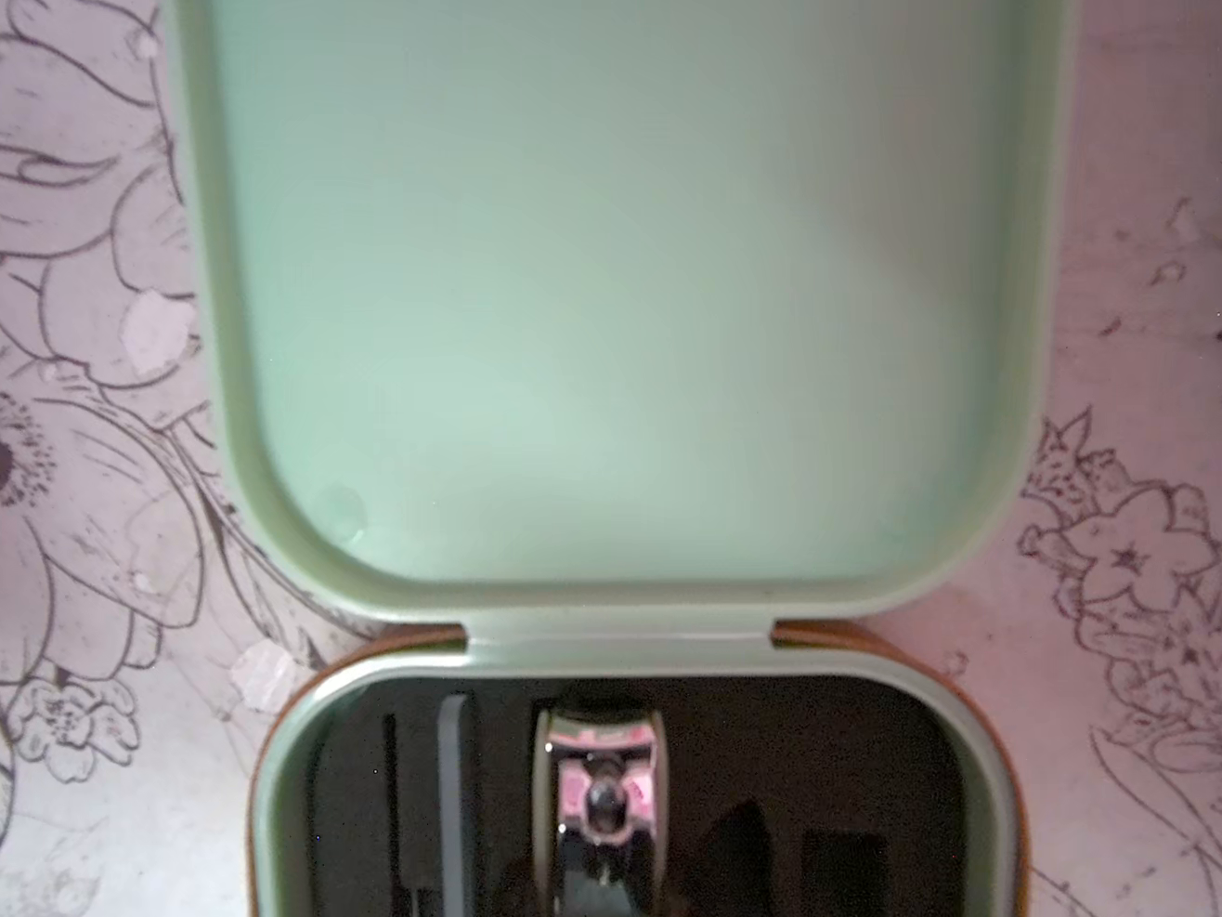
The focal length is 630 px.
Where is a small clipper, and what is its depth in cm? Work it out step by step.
Position in the image: (602, 752)
Opposite edges: (547, 909), (655, 909)
Size in pixels = 655 − 547 = 108 px
True size ≈ 1.4 cm
Distance from the camera = focal length × true size / size in pixels = 630 × 1.4 / 108 = 8.2 cm
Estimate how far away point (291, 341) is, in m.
0.088
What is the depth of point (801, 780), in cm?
9.8
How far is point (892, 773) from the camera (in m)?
0.097
